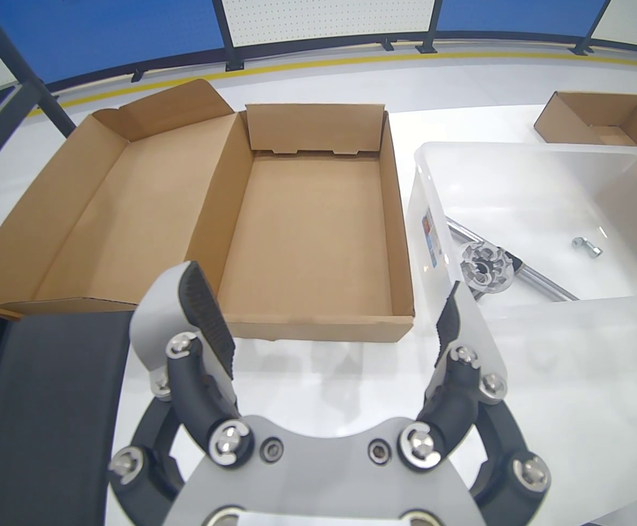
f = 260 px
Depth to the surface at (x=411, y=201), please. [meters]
roughly 0.328 meters
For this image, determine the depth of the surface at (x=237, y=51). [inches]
roughly 55.0 inches
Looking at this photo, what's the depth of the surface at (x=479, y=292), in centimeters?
roughly 25.3 centimeters
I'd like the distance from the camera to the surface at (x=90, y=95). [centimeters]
roughly 123.5 centimeters
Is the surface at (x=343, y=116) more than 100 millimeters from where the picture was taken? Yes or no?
yes
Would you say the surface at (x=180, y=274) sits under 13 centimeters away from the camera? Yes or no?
yes
